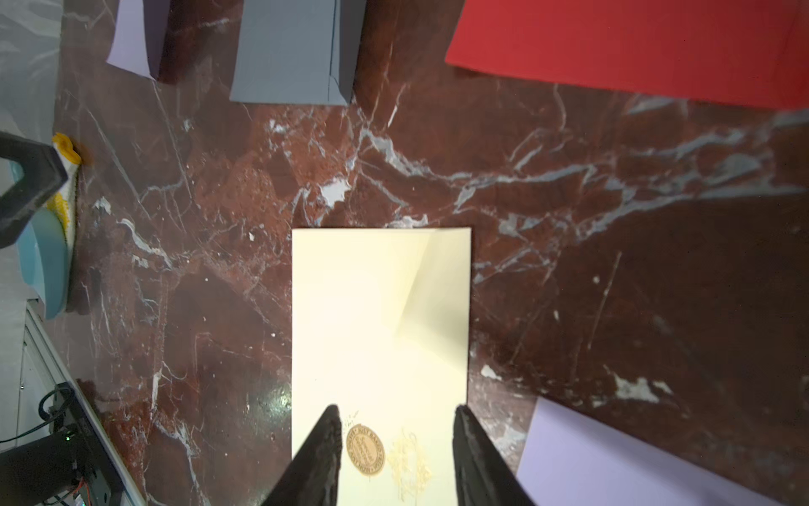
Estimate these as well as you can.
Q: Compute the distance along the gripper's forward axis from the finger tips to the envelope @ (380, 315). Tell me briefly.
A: That'd be 2 inches.
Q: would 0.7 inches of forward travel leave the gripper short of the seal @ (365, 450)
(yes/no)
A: Yes.
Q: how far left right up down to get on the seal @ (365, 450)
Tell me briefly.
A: Move 1 inch left and 3 inches down to align with the seal @ (365, 450).
